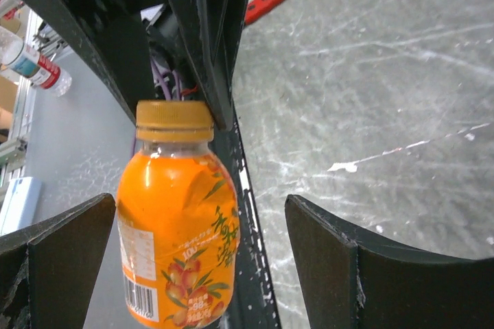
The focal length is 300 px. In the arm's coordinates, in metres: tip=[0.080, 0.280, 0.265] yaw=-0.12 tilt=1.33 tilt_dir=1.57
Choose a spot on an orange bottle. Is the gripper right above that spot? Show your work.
Orange bottle: at (176, 193)
Going straight down, the gripper lands at: (199, 200)
Offset right in the image ≈ -0.004 m
Offset up in the image ≈ 0.000 m
Image right, in the arm's axes = (cos(yaw), sin(yaw)) = (cos(-0.12), sin(-0.12)) = (0.993, -0.120)
Image up, in the arm's axes = (-sin(yaw), cos(yaw)) = (0.120, 0.993)
Move = offset right · image right + offset up · image up = -0.004 · (0.993, -0.120) + 0.000 · (0.120, 0.993) = (-0.004, 0.000) m
New position = tip + move = (0.080, 0.280) + (-0.004, 0.000) = (0.076, 0.280) m
Distance to move = √((-0.004)² + 0.000²) = 0.004 m
Lined up (within 0.02 m)? 0.004 < 0.02, so yes
